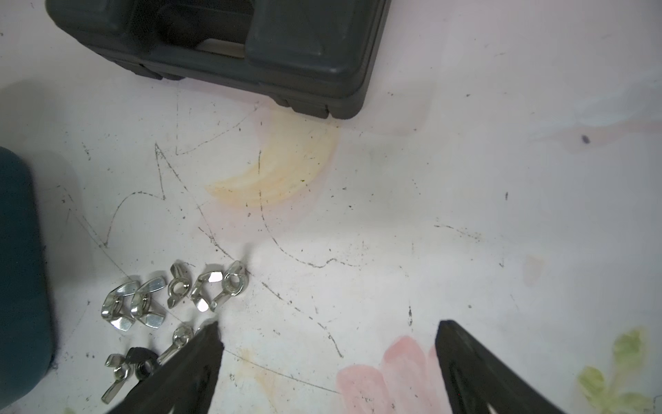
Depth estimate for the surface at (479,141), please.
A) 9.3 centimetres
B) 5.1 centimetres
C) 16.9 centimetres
C
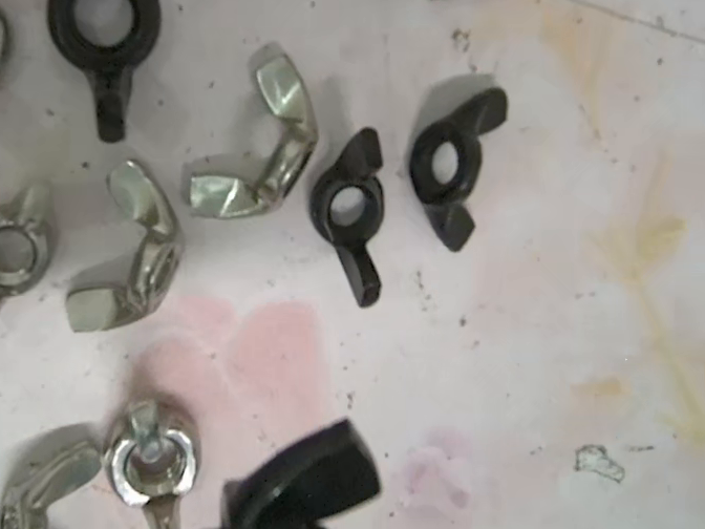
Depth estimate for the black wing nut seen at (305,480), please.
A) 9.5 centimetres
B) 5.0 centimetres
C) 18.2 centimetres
A
